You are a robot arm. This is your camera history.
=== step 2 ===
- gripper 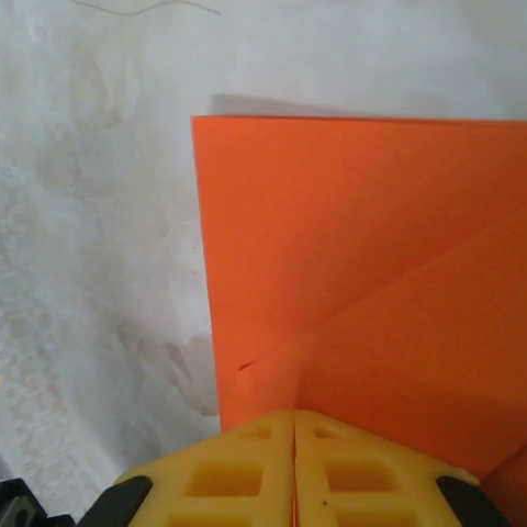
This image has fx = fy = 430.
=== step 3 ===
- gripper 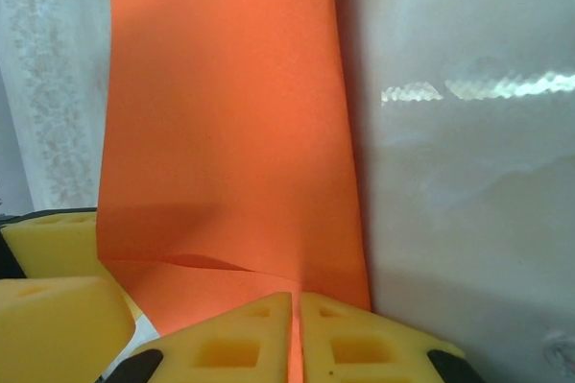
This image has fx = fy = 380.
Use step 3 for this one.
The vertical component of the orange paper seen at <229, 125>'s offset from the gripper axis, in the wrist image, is 4 cm up.
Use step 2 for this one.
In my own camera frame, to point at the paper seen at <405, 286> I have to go up.
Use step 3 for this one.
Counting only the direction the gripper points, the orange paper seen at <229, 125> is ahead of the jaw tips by 2 cm.
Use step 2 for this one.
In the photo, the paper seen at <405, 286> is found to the right of the gripper.
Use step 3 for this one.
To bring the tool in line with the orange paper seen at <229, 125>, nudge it left.
